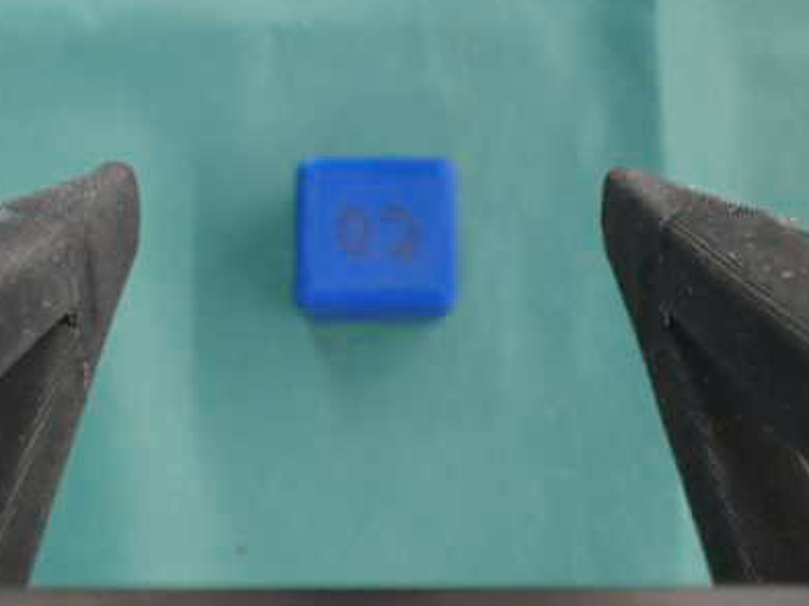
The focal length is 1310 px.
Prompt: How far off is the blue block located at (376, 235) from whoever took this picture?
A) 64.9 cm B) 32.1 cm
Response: B

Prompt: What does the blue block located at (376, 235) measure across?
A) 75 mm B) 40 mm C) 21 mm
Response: B

